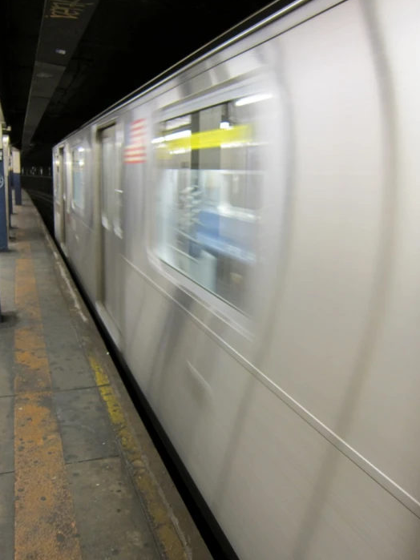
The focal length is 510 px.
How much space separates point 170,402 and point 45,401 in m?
1.15

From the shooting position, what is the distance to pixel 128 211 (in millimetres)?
3732

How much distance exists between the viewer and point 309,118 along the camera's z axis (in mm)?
1409

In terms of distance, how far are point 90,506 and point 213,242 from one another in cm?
138

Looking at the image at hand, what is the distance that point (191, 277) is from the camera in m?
2.57

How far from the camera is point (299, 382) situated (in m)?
1.48

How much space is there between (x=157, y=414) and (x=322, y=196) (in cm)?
213

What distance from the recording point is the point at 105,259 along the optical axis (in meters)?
5.08

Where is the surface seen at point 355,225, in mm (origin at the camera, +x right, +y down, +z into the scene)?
(354, -132, 1232)

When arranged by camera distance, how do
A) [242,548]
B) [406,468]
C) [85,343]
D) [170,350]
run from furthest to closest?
[85,343] → [170,350] → [242,548] → [406,468]

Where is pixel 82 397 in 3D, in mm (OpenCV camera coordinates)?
(-887, 823, 3559)

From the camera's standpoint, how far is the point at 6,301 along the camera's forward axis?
606 cm

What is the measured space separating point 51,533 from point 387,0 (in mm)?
2313

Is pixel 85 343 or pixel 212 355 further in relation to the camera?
pixel 85 343

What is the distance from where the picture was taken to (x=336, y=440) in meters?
1.31

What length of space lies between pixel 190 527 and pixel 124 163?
8.52 feet

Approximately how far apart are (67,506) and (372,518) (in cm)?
169

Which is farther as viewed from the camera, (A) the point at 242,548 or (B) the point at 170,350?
(B) the point at 170,350

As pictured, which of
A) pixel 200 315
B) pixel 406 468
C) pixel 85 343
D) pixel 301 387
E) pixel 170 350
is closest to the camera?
pixel 406 468

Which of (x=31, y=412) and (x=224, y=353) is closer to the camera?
(x=224, y=353)

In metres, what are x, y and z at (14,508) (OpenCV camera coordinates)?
(-0.91, 1.07, 2.39)

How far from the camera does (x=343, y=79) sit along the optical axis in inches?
49.9

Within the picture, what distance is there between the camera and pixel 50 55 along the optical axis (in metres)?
5.93
